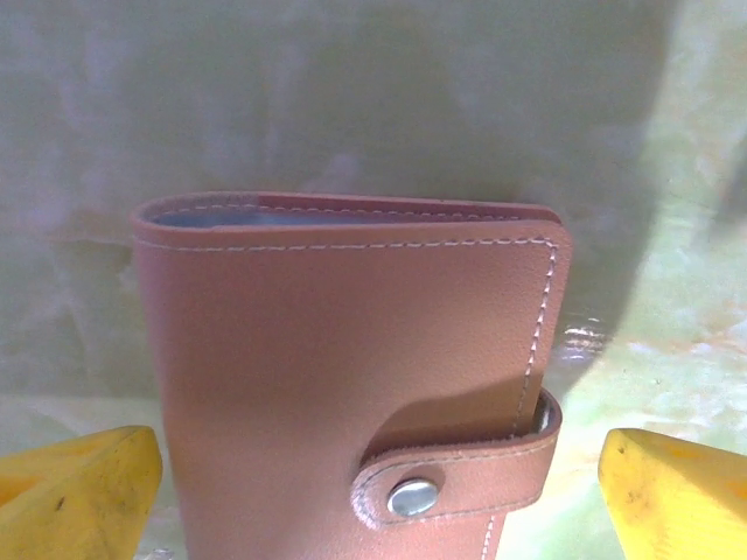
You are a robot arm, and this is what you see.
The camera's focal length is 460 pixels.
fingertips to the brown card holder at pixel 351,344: 30 millimeters.
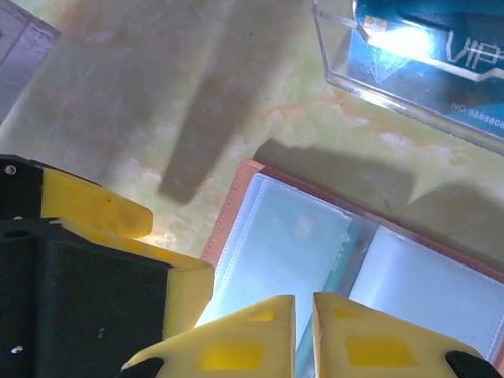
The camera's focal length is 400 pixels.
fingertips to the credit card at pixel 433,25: 125 millimeters.
